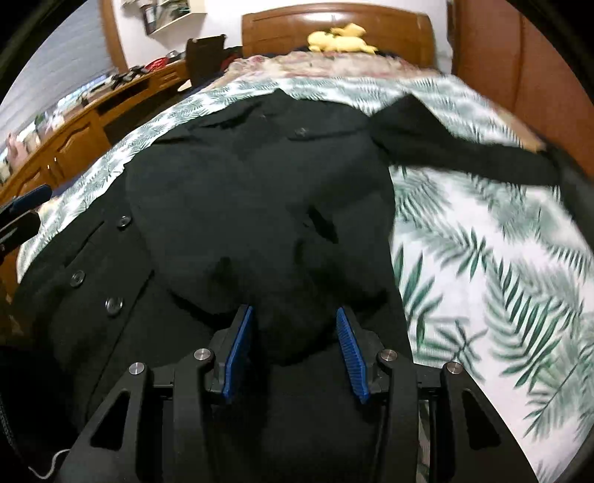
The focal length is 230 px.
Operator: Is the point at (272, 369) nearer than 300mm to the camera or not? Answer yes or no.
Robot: Yes
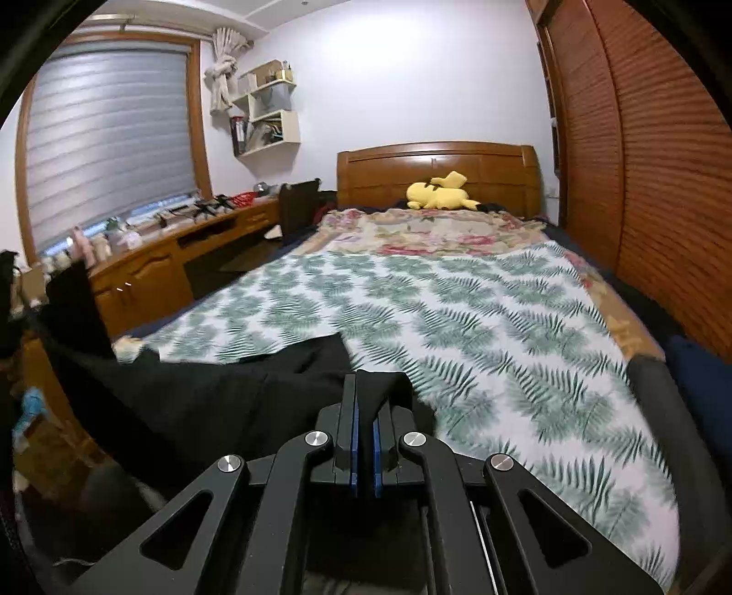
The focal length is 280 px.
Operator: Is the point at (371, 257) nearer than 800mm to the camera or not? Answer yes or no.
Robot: No
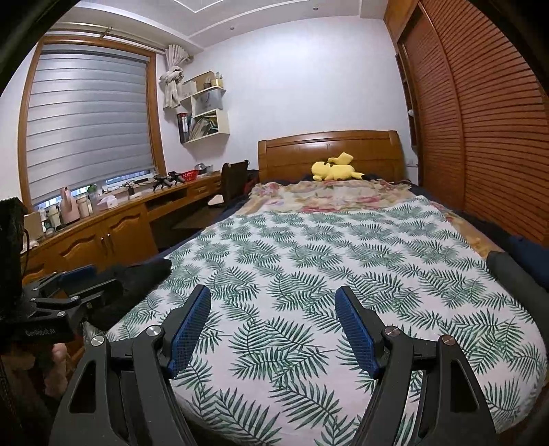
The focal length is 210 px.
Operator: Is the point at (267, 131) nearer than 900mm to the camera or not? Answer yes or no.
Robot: No
